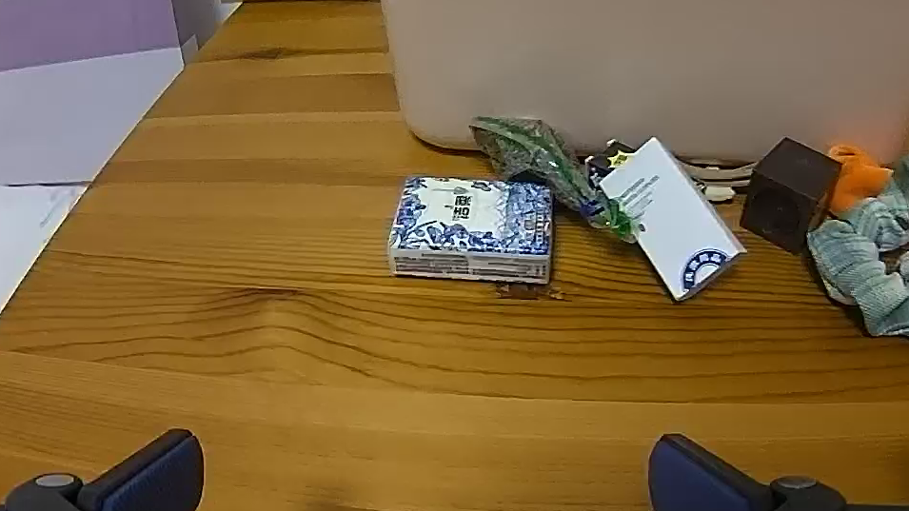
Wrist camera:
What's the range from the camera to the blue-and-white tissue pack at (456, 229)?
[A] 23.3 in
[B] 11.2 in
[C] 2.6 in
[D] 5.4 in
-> [B] 11.2 in
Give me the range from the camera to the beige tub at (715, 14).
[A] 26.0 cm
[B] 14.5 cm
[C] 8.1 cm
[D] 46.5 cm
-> [A] 26.0 cm
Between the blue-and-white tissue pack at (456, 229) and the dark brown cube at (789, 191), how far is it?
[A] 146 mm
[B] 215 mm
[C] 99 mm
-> [A] 146 mm
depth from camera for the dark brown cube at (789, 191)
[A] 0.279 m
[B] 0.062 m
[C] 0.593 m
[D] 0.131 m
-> [A] 0.279 m
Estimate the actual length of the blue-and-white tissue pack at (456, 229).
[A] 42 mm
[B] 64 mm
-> [B] 64 mm
